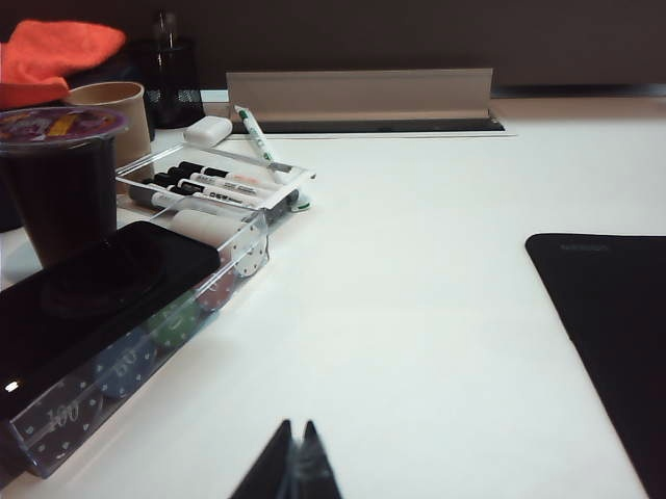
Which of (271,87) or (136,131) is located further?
(271,87)

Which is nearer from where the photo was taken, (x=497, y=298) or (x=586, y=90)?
(x=497, y=298)

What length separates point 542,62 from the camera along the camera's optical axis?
2.194ft

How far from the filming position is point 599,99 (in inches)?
26.78

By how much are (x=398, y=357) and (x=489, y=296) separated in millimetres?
89

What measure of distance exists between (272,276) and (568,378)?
210mm

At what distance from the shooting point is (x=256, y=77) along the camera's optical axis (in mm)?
635

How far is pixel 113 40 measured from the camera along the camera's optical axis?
1.849ft

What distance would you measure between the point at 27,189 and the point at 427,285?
0.869 ft

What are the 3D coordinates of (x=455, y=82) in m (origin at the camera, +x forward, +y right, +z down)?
(0.650, 0.155, -0.231)

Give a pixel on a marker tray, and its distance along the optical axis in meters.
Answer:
(213, 187), 0.427 meters

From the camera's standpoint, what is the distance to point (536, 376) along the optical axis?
0.273 m

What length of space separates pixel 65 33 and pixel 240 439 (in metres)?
0.527

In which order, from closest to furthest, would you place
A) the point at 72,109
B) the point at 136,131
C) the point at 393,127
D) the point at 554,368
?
the point at 554,368 → the point at 72,109 → the point at 136,131 → the point at 393,127

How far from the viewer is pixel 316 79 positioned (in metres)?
0.638

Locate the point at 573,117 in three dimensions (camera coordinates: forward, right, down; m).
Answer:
(0.618, 0.302, -0.173)

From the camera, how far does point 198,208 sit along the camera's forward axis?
0.361 meters

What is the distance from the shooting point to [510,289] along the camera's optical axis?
33.9cm
